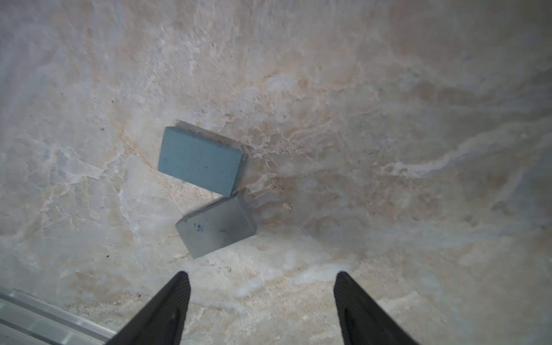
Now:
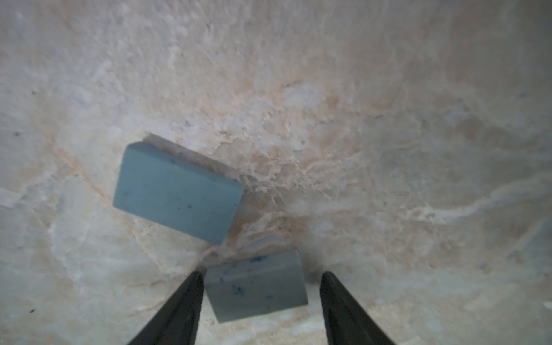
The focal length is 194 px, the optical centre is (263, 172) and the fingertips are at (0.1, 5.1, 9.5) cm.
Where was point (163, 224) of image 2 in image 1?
[189, 182]
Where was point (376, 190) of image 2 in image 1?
[349, 151]
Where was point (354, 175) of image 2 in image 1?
[328, 139]
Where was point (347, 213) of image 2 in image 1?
[327, 171]
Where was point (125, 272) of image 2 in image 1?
[166, 226]
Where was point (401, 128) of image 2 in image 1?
[362, 98]
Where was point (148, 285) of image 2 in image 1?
[182, 236]
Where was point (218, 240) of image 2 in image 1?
[227, 193]
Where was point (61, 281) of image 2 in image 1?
[126, 233]
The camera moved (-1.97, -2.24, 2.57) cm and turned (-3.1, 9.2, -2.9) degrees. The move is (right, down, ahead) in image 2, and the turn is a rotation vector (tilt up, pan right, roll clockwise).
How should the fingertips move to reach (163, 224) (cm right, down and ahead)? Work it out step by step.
Match in image 1: (189, 182)
Lens distortion: small
With the camera's turn undone = (189, 182) rotated by (3.1, -9.2, 2.9) degrees = (151, 167)
Shift in y = 167 - 224 = -57 px
Pixels from centre = 167 - 172 = -5 px
Depth = (focal length · move down - pixels from centre · move ahead) / shift = (194 · (-2.24) - (-5) · 2.57) / (-57) = (-434.56 - (-12.85)) / (-57) = -421.71 / (-57) = 7.4 cm
Right of the camera = (x - centre x) · depth / focal length = (163 - 263) · 7.4 / 194 = -3.8 cm
Down from the camera = (y - centre y) · depth / focal length = (224 - 172) · 7.4 / 194 = 2.0 cm
Offset = (right, down, depth) - fingertips = (-3.8, 2.0, 7.4) - (0.1, 5.1, 9.5) = (-3.9, -3.1, -2.1) cm
Between the fingers? no
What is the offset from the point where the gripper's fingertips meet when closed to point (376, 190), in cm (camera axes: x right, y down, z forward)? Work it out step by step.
Match in image 1: (349, 151)
Lens distortion: small
With the camera's turn undone = (349, 151) rotated by (3.1, -9.2, 2.9) degrees = (315, 145)
Shift in x = 315 - 376 = -61 px
Pixels from centre = 315 - 263 = 52 px
Depth = (focal length · move right - pixels from centre · move ahead) / shift = (194 · (-1.97) - 52 · 2.57) / (-61) = (-382.18 - 133.64) / (-61) = -515.82 / (-61) = 8.5 cm
Right of the camera = (x - centre x) · depth / focal length = (376 - 263) · 8.5 / 194 = 5.0 cm
Down from the camera = (y - centre y) · depth / focal length = (190 - 172) · 8.5 / 194 = 0.8 cm
Offset = (right, down, depth) - fingertips = (5.0, 0.8, 8.5) - (0.1, 5.1, 9.5) = (4.9, -4.3, -1.0) cm
Between the fingers? no
